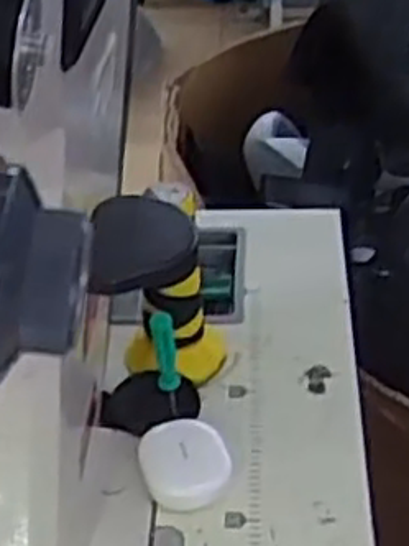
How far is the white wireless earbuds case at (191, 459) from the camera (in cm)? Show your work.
Edges: (139, 464), (232, 465)
Actual size ~ 5.0 cm
Size in the image = sqrt((232 - 139)**2 + (465 - 464)**2) = 93 px
Focal length ~ 1020 px
Distance = focal length * actual size / size in the image = 1020 * 5.0 / 93 = 54.8 cm
